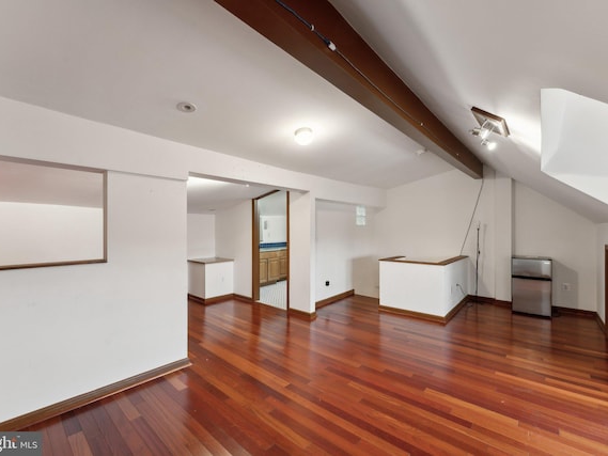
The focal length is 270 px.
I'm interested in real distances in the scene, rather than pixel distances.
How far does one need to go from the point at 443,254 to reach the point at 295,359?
3812 mm

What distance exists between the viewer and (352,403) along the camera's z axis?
86.4 inches

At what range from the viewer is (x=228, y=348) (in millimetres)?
3249

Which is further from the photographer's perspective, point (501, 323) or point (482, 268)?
point (482, 268)

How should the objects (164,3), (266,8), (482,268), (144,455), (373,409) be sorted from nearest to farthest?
1. (266,8)
2. (164,3)
3. (144,455)
4. (373,409)
5. (482,268)

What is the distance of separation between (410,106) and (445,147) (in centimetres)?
107

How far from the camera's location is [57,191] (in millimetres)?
3645

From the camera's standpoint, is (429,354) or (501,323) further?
(501,323)

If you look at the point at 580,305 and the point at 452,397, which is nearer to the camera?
the point at 452,397

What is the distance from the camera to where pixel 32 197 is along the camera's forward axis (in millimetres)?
3752

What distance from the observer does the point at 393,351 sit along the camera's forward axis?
3113 millimetres

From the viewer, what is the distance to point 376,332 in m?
3.71

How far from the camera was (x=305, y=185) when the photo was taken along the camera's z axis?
4.18 m

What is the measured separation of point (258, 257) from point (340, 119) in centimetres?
330

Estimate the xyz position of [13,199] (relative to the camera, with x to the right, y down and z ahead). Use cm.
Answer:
(-391, -39, 377)

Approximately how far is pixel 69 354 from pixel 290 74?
2.73 m

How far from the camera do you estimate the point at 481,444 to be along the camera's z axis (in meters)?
1.74

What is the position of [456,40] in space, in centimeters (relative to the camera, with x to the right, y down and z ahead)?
(71, -88, 126)

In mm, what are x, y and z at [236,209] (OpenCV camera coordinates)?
(-1359, -374, 5587)

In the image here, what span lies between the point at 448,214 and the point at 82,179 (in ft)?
19.0

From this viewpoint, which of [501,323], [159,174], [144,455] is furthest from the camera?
[501,323]

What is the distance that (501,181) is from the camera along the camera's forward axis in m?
4.86

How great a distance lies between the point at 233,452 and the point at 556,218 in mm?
5674
